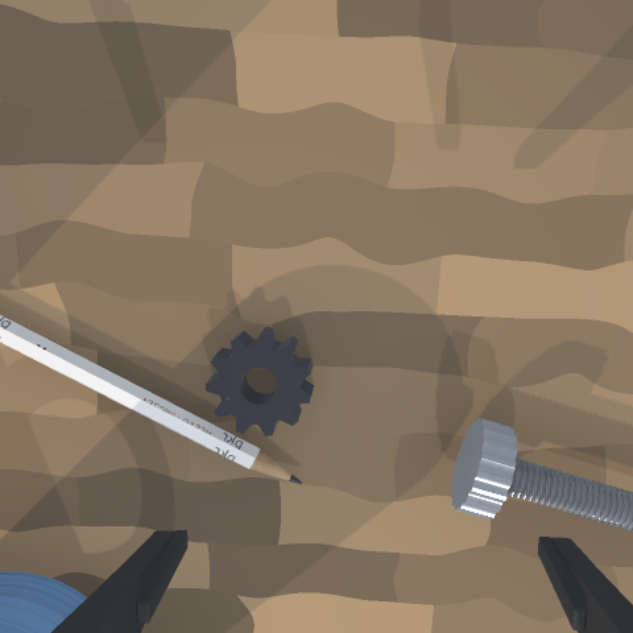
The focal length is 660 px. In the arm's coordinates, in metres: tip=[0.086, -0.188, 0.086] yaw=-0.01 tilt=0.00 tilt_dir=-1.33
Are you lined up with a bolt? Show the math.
Bolt: pixel (496, 471)
Where the gripper would land: (365, 424)
Error right in the picture: about 0.038 m
Error up in the picture: about -0.004 m
Picture right, in the arm's axes = (cos(yaw), sin(yaw)) = (cos(-0.01), sin(-0.01)) = (1.000, -0.010)
Picture up, in the arm's axes = (-sin(yaw), cos(yaw)) = (0.010, 1.000)
Move = error right * picture right + error up * picture up = 0.038 * (1.000, -0.010) + (-0.004) * (0.010, 1.000) = (0.038, -0.004) m
Target = tip + move = (0.086, -0.188) + (0.038, -0.004) = (0.124, -0.192) m
Distance to move = sqrt(0.038^2 + (-0.004)^2) = 0.038 m
Lined up (within 0.02 m)? 0.038 >= 0.02, so no
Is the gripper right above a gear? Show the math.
Gear: pixel (256, 401)
Where the gripper would land: (365, 424)
Error right in the picture: about -0.034 m
Error up in the picture: about 0.010 m
Picture right, in the arm's axes = (cos(yaw), sin(yaw)) = (cos(-0.01), sin(-0.01)) = (1.000, -0.010)
Picture up, in the arm's axes = (-sin(yaw), cos(yaw)) = (0.010, 1.000)
Move = error right * picture right + error up * picture up = -0.034 * (1.000, -0.010) + 0.010 * (0.010, 1.000) = (-0.034, 0.010) m
Target = tip + move = (0.086, -0.188) + (-0.034, 0.010) = (0.052, -0.178) m
Distance to move = sqrt((-0.034)^2 + 0.010^2) = 0.035 m
Lined up (within 0.02 m)? 0.035 >= 0.02, so no
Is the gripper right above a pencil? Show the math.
Pencil: pixel (114, 387)
Where the gripper would land: (365, 424)
Error right in the picture: about -0.078 m
Error up in the picture: about 0.012 m
Picture right, in the arm's axes = (cos(yaw), sin(yaw)) = (cos(-0.01), sin(-0.01)) = (1.000, -0.010)
Picture up, in the arm's axes = (-sin(yaw), cos(yaw)) = (0.010, 1.000)
Move = error right * picture right + error up * picture up = -0.078 * (1.000, -0.010) + 0.012 * (0.010, 1.000) = (-0.078, 0.013) m
Target = tip + move = (0.086, -0.188) + (-0.078, 0.013) = (0.008, -0.175) m
Distance to move = sqrt((-0.078)^2 + 0.013^2) = 0.079 m
Lined up (within 0.02 m)? 0.079 >= 0.02, so no
